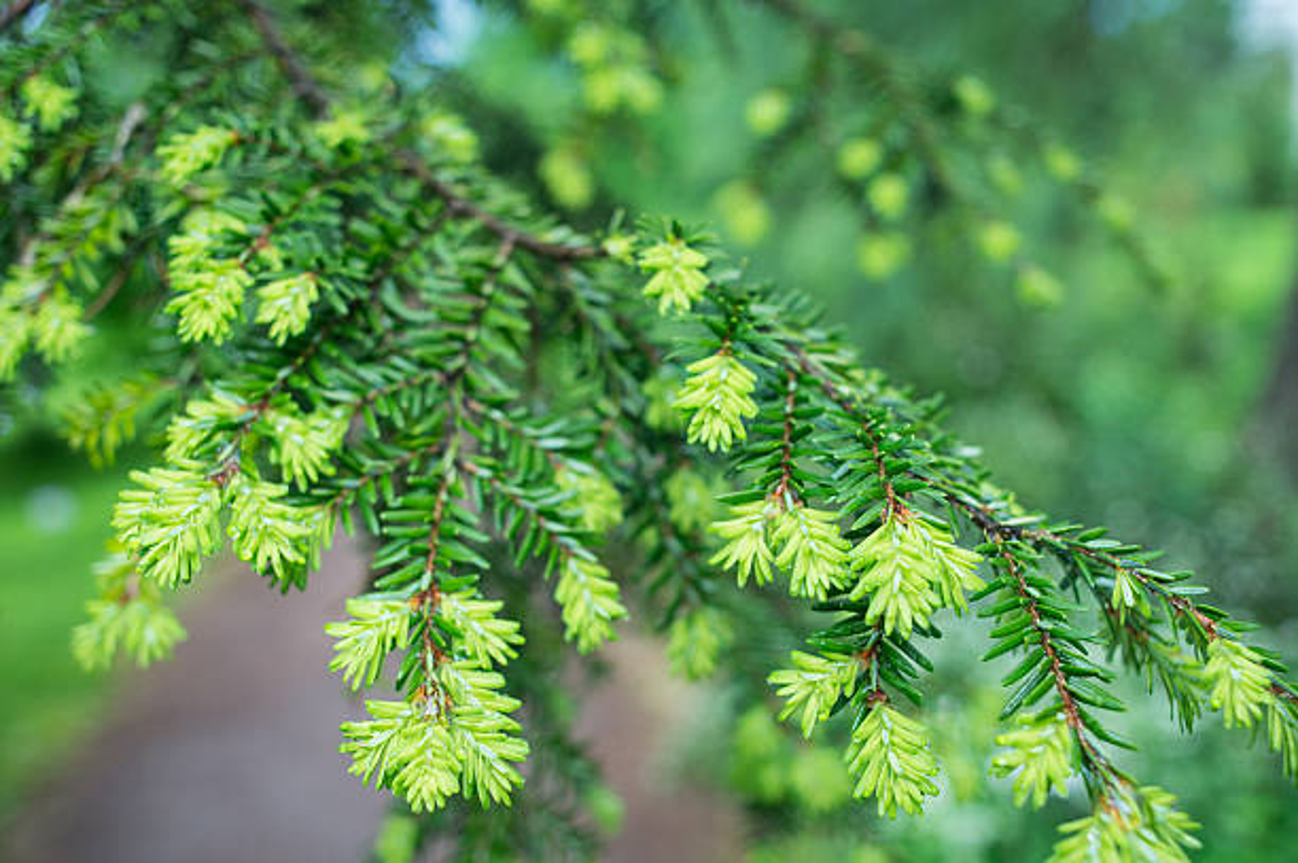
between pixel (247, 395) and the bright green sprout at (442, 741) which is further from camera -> Pixel (247, 395)
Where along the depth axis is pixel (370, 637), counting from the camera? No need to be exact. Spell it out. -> Twenty centimetres
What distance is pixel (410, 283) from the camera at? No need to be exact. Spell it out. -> Twenty-six centimetres
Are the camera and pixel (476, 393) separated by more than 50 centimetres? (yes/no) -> No
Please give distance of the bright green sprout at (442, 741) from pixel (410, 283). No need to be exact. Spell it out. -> Fourteen centimetres
